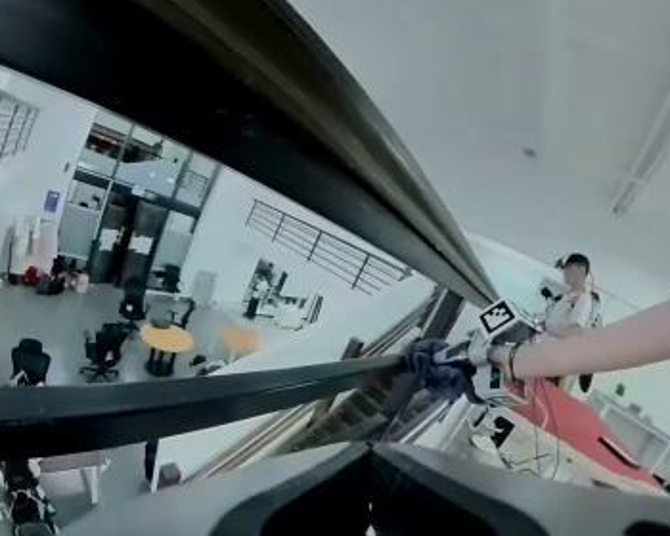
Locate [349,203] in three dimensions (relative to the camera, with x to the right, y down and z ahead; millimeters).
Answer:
(11, -51, 227)

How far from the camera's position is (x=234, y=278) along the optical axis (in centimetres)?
933.6

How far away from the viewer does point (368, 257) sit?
21.531ft

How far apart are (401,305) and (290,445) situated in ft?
8.515

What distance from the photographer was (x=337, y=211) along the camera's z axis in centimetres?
22.8

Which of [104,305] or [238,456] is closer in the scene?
[238,456]

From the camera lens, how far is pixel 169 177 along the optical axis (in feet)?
24.869

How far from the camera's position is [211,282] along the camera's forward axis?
892.6 cm

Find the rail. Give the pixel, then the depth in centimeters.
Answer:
(230, 123), 14.2 centimeters

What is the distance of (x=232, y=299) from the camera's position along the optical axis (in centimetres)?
943.5

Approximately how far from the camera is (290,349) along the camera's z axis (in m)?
2.849

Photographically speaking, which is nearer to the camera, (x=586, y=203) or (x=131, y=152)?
(x=586, y=203)

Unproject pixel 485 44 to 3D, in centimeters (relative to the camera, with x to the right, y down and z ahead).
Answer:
(167.5, -268.9, 271.5)

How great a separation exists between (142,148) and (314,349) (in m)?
7.360

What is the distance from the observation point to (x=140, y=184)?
279.09 inches

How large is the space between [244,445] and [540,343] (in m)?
3.398

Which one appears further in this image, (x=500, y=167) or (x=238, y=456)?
(x=500, y=167)

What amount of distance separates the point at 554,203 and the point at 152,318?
8.100 meters
